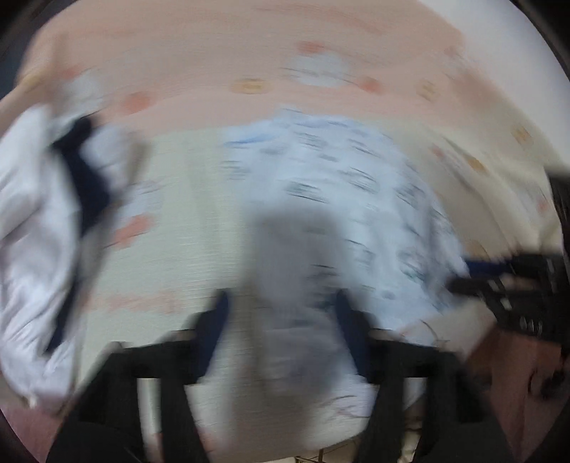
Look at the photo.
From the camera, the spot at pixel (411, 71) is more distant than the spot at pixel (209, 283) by 0.219 m.
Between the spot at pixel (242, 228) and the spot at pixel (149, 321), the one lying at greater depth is the spot at pixel (242, 228).
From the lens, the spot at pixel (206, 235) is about 0.228 m away.
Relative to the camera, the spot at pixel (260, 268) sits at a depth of 0.213 m.
